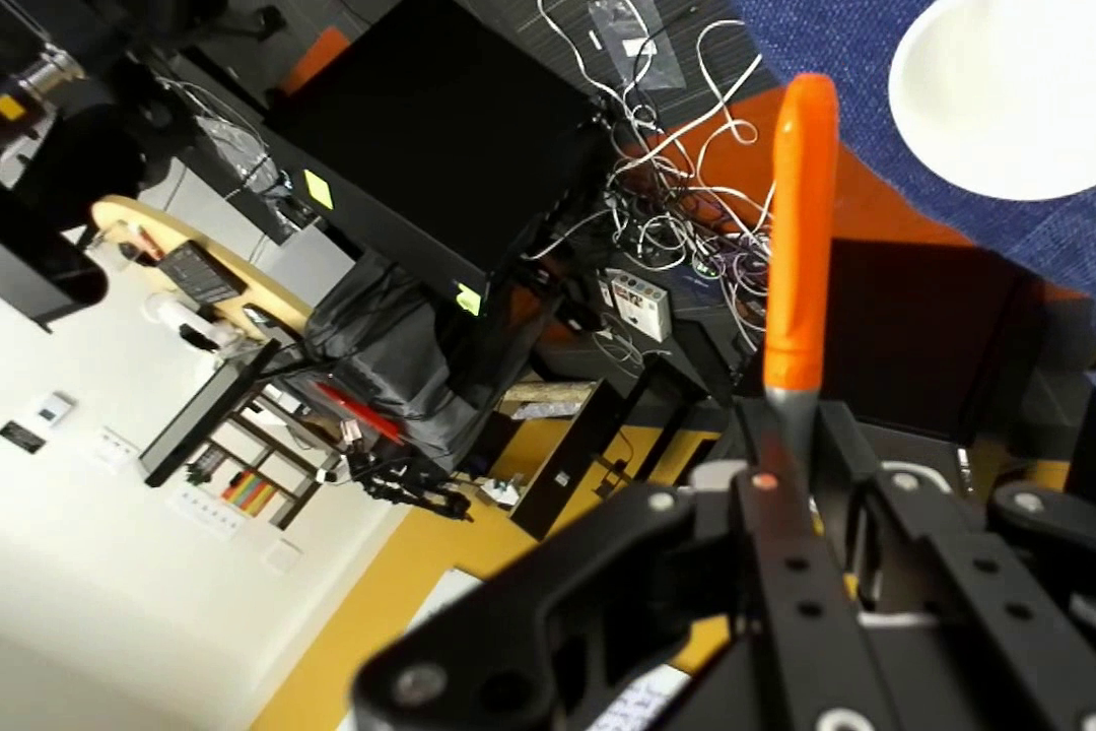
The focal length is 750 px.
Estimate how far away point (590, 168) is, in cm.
174.5
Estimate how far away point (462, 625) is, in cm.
9.2
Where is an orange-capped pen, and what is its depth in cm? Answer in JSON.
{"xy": [807, 115], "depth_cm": 13.8}
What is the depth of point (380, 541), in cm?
372.4
